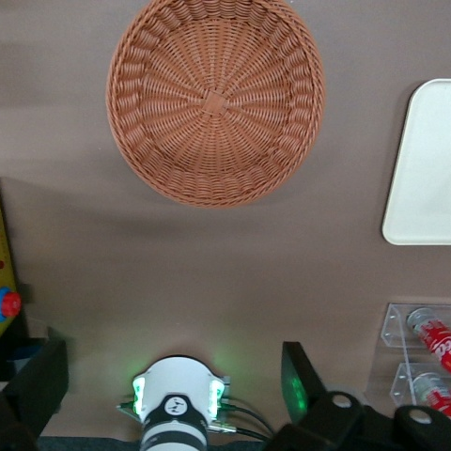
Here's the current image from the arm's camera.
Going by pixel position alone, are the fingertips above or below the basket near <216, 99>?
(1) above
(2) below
2
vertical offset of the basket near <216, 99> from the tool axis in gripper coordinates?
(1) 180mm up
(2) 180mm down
1
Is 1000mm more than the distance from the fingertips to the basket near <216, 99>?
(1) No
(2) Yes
2
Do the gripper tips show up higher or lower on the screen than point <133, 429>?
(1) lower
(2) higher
2
